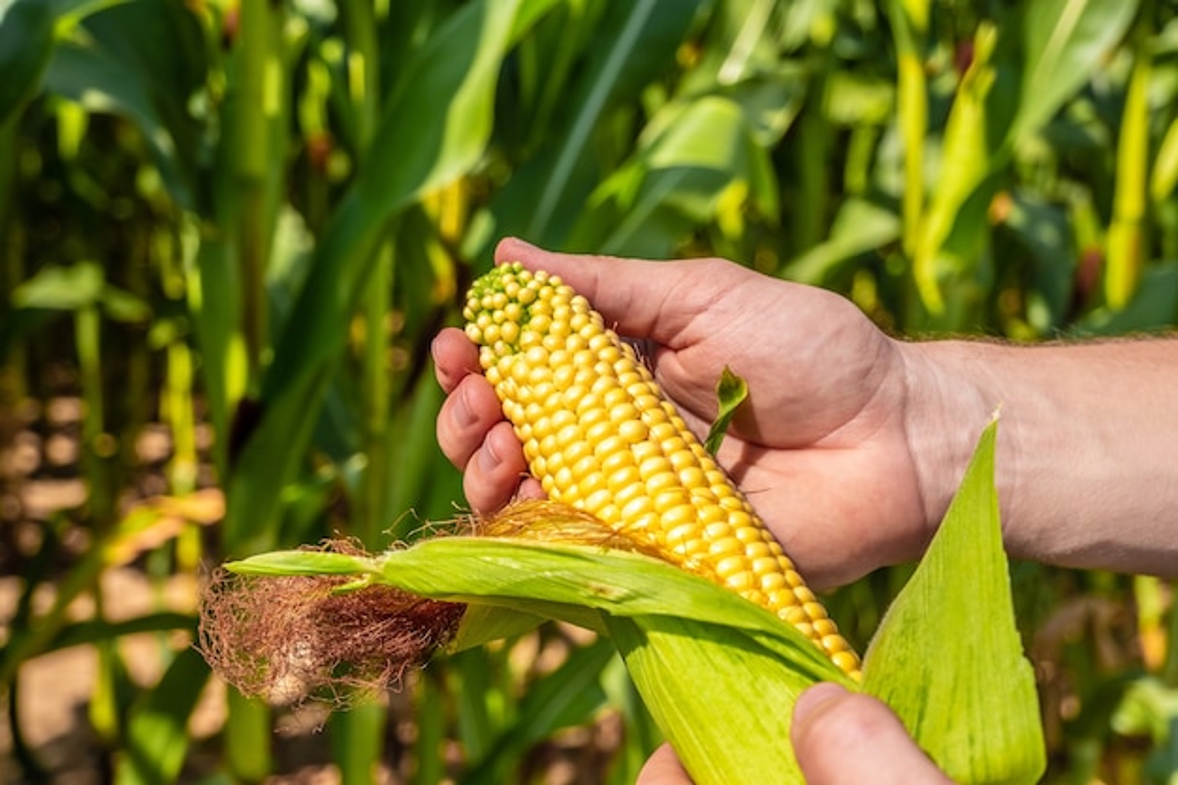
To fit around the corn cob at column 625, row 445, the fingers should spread 1.8 in.
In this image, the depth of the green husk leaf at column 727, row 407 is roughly 23.4 in.
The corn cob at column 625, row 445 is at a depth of 23.4 in.
